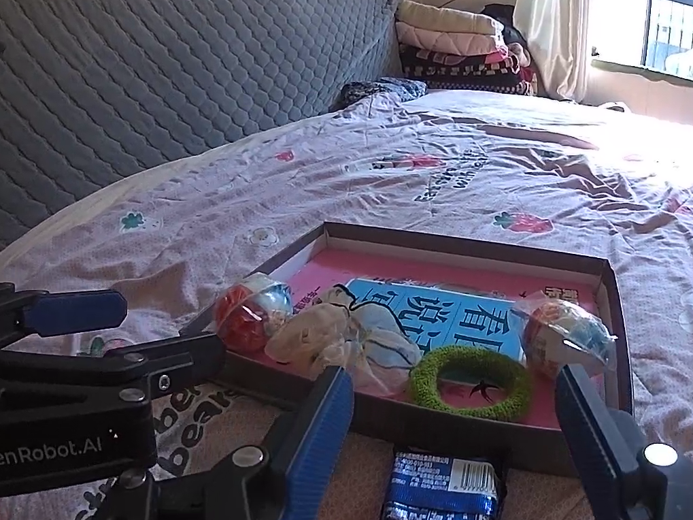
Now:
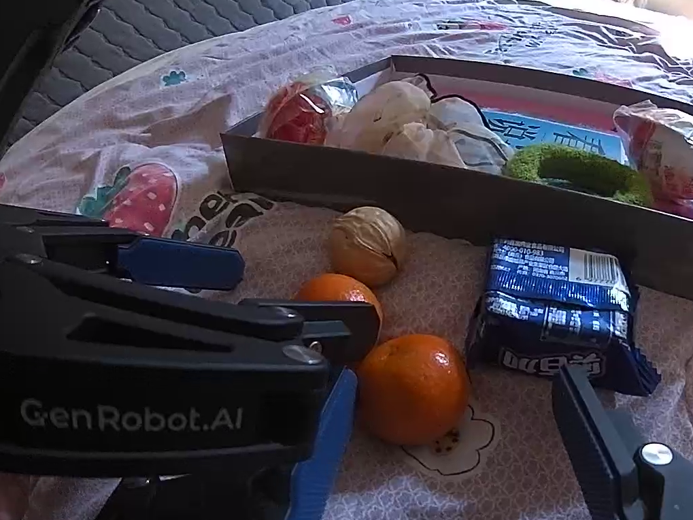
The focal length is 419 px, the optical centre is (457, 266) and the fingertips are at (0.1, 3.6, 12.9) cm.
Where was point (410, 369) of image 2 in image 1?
out of view
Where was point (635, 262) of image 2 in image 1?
[511, 455]
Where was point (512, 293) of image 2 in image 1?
[405, 503]
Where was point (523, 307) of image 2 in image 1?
[412, 513]
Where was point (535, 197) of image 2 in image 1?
[429, 415]
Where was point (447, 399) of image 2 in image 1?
out of view
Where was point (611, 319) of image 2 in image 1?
out of view
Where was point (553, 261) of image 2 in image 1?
[438, 471]
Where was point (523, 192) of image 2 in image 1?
[419, 412]
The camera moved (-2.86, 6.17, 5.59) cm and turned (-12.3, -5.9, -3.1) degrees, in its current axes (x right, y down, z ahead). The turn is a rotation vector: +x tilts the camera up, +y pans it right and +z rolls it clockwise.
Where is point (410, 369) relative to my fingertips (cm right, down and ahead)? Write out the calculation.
Match in image 1: out of view, so can't triangulate
Depth ≈ 12.0 cm
Right of the camera = (x − centre x) × depth / focal length = (410 − 457) × 12.0 / 419 = -1.3 cm
Down from the camera = (y − centre y) × depth / focal length = (369 − 266) × 12.0 / 419 = 2.9 cm
Offset = (right, down, depth) − fingertips = (-1.3, 2.9, 12.0) − (0.1, 3.6, 12.9) = (-1.4, -0.7, -0.9) cm
Between the fingers? yes
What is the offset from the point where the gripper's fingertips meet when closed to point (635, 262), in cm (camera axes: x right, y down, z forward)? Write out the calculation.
Match in image 1: (511, 455)
Lens distortion: too large to triangulate
Depth ≈ 17.0 cm
Right of the camera ≈ 7.7 cm
Down from the camera ≈ -0.2 cm
Offset = (right, down, depth) − fingertips = (7.7, -0.2, 17.0) − (0.1, 3.6, 12.9) = (7.6, -3.8, 4.1) cm
Between the fingers? no
